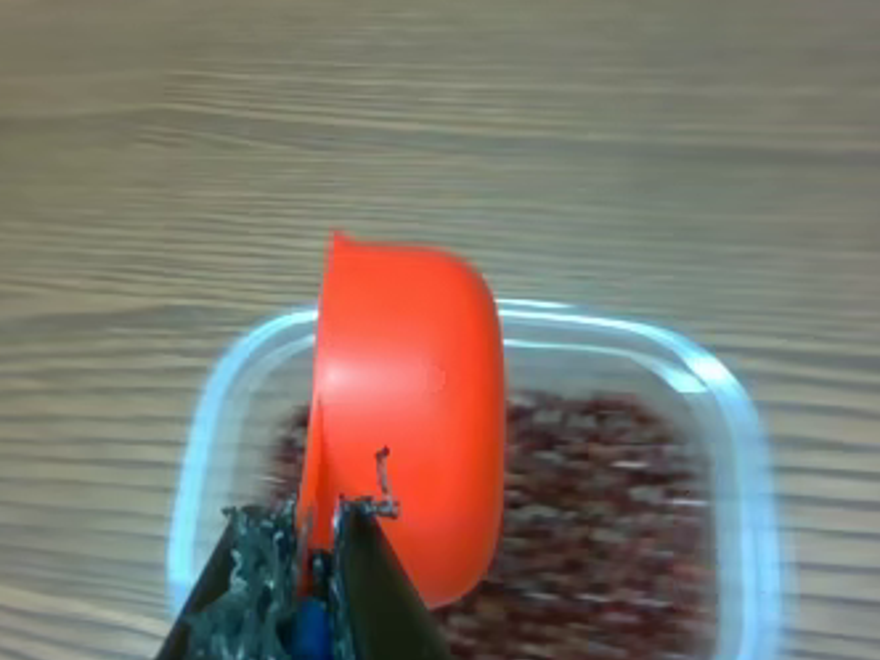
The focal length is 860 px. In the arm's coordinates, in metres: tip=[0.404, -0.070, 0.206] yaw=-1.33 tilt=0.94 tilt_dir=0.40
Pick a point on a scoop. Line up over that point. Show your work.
Scoop: pixel (406, 375)
Going straight down, the gripper lands at: (474, 653)
Error right in the picture ~ 0.007 m (measured in the arm's xy plane; from this camera angle, the point appears left of the landing spot)
Error up in the picture ~ 0.027 m
Picture right, in the arm's axes = (cos(yaw), sin(yaw)) = (cos(-1.33), sin(-1.33)) = (0.238, -0.971)
Picture up, in the arm's axes = (-sin(yaw), cos(yaw)) = (0.971, 0.238)
Move = error right * picture right + error up * picture up = 0.007 * (0.238, -0.971) + 0.027 * (0.971, 0.238) = (0.028, 0.000) m
New position = tip + move = (0.404, -0.070) + (0.028, 0.000) = (0.432, -0.070) m
Distance to move = sqrt(0.028**2 + 0.000**2) = 0.028 m
Lined up before moving (within 0.02 m)? 0.028 >= 0.02, so no
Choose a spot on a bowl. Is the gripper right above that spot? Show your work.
Bowl: pixel (579, 351)
Going straight down, the gripper lands at: (474, 653)
Error right in the picture ~ 0.041 m
Error up in the picture ~ 0.076 m
Picture right, in the arm's axes = (cos(yaw), sin(yaw)) = (cos(-1.33), sin(-1.33)) = (0.238, -0.971)
Picture up, in the arm's axes = (-sin(yaw), cos(yaw)) = (0.971, 0.238)
Move = error right * picture right + error up * picture up = 0.041 * (0.238, -0.971) + 0.076 * (0.971, 0.238) = (0.084, -0.022) m
New position = tip + move = (0.404, -0.070) + (0.084, -0.022) = (0.488, -0.092) m
Distance to move = sqrt(0.084**2 + (-0.022)**2) = 0.087 m
Lined up (within 0.02 m)? 0.087 >= 0.02, so no
